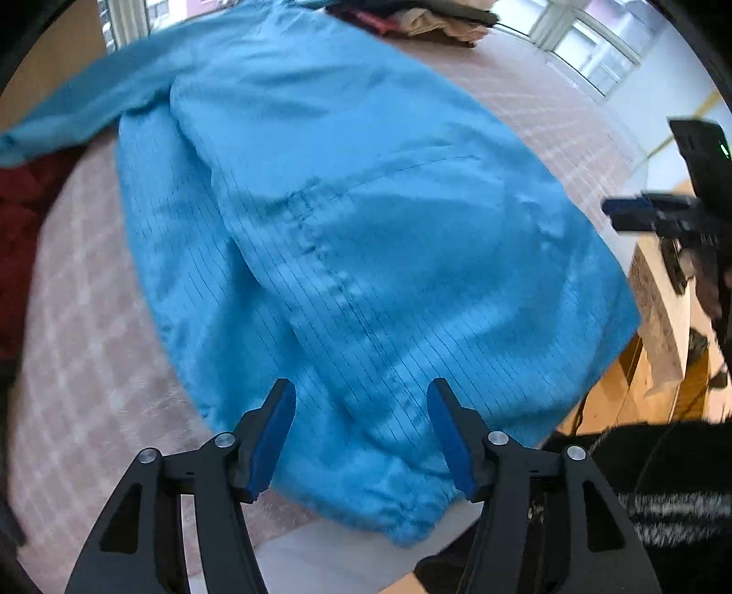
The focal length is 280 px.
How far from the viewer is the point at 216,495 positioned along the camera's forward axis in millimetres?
47

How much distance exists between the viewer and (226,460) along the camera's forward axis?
6.0 cm

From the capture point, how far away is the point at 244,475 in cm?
5.7

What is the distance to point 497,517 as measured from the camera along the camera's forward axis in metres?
0.04

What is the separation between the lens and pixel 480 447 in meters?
0.07

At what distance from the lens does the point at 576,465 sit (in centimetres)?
5.0

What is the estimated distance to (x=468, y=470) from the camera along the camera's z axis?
0.204 ft

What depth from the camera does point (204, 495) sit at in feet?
0.15
